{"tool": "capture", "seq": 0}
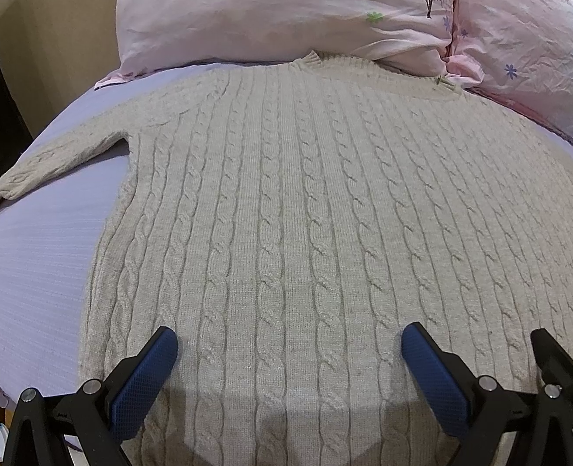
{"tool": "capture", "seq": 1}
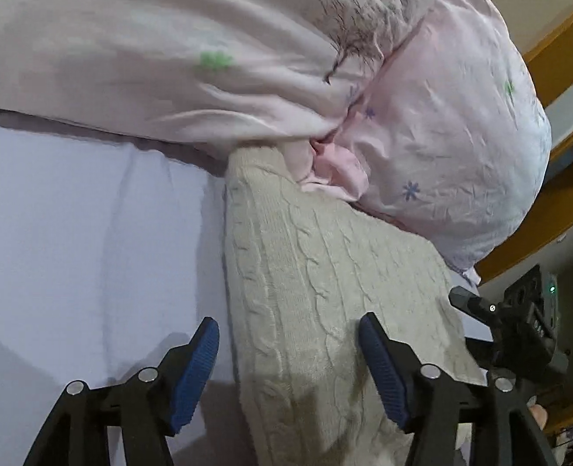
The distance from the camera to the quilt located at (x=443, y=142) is 10 inches.
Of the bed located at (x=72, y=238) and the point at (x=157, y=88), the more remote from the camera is the point at (x=157, y=88).
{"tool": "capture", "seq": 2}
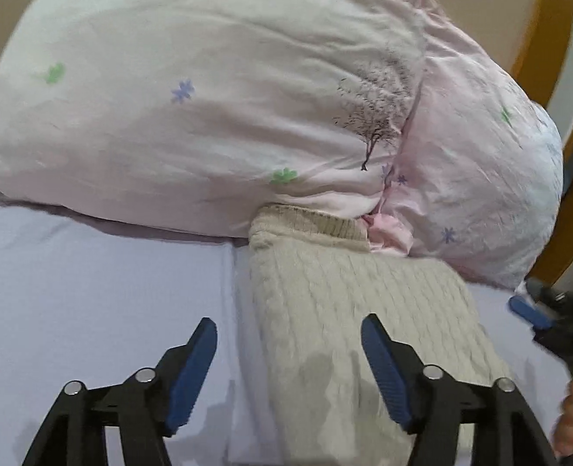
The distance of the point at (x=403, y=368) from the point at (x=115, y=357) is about 7 inches.
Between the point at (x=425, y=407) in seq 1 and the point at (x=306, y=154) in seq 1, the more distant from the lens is the point at (x=306, y=154) in seq 1.
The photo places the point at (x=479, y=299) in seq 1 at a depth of 7 inches.
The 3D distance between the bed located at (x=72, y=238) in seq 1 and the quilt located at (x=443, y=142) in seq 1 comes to 13 inches.
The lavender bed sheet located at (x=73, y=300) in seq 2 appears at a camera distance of 6 inches.
